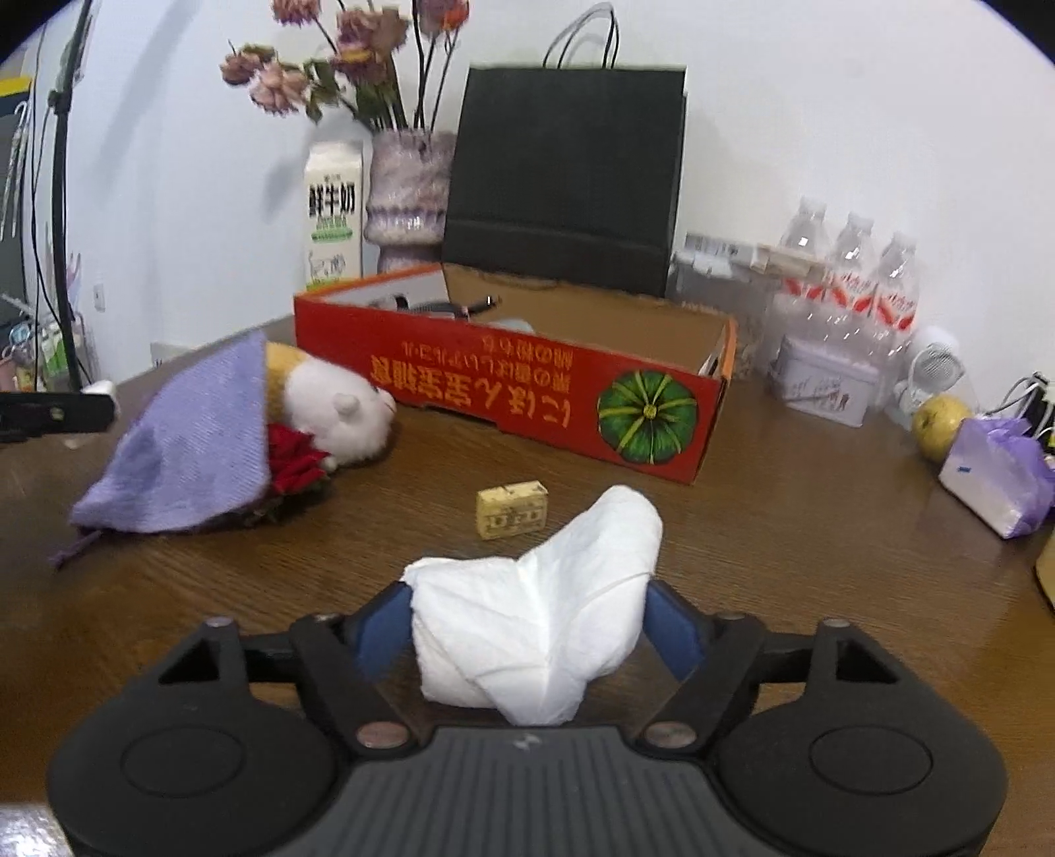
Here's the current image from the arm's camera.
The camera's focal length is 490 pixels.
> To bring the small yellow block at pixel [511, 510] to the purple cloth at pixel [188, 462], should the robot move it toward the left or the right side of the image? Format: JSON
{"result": "left"}
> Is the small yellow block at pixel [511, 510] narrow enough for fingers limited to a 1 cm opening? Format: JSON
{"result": false}
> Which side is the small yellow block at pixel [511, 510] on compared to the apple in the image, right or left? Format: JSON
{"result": "left"}
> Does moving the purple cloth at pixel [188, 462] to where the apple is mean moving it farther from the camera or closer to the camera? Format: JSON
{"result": "farther"}
